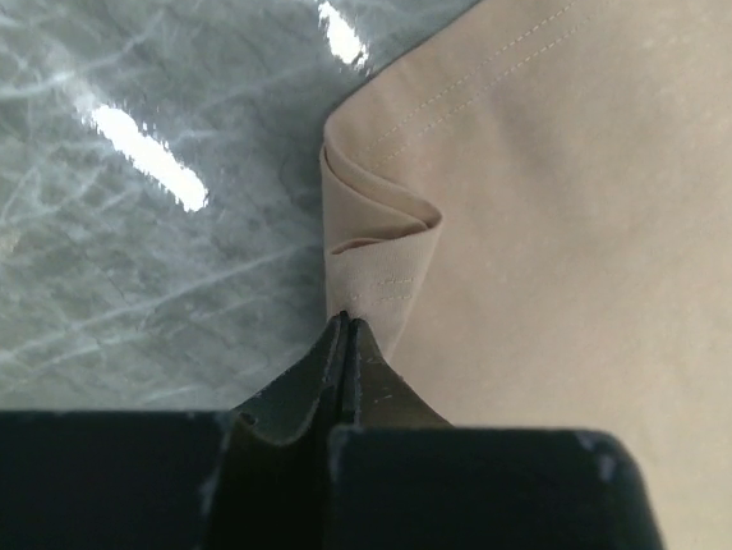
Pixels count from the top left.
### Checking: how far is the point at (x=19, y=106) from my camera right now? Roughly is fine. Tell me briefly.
Roughly 135 mm.

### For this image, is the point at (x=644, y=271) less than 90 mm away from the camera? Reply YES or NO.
NO

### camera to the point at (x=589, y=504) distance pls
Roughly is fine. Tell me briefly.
It's roughly 30 mm from the lens.

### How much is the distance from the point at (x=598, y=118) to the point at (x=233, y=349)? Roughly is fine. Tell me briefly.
~146 mm

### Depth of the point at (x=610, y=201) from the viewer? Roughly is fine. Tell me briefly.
174 mm or so.

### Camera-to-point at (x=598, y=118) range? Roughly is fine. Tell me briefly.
160 mm.

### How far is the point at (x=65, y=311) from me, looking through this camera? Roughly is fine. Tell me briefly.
161 mm or so.

